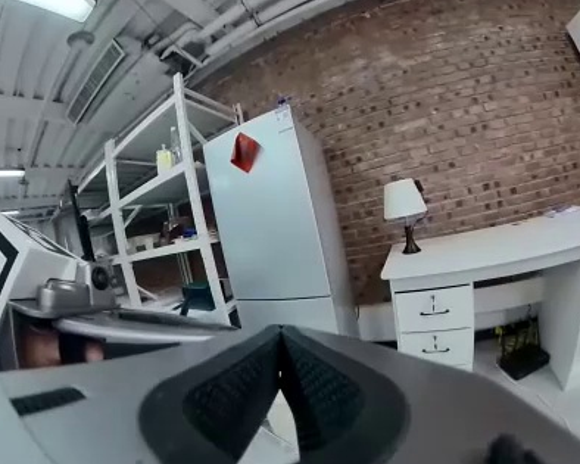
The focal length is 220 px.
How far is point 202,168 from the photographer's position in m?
1.16

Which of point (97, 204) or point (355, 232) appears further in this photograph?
point (97, 204)

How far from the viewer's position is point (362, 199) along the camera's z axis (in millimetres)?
1430

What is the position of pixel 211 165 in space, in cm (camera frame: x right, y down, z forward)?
(-41.4, -34.6, 109.7)

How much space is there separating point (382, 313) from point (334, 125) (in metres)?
1.33

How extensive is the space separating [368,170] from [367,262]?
2.033 ft

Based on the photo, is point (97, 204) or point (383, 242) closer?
point (383, 242)

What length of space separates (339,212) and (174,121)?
4.278 feet

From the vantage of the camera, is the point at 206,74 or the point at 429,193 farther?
the point at 206,74

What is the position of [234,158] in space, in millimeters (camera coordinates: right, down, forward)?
(-259, -344, 989)

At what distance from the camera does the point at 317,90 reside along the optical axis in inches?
56.40

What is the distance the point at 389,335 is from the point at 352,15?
93.06 inches

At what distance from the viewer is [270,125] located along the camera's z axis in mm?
939

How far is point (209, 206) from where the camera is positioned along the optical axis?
202.1 cm

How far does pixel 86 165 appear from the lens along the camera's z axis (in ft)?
9.24

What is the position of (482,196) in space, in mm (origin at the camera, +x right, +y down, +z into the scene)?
(1183, -196, 1122)

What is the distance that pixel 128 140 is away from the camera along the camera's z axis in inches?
53.40

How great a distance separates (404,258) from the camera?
1.03 m

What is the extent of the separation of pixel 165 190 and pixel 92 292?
60.68 inches

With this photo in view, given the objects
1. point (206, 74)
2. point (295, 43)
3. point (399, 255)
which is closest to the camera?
point (399, 255)

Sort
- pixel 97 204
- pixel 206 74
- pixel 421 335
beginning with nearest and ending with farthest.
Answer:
pixel 421 335, pixel 206 74, pixel 97 204

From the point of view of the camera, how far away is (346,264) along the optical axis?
146.4 cm

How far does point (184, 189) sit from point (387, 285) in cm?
161.0
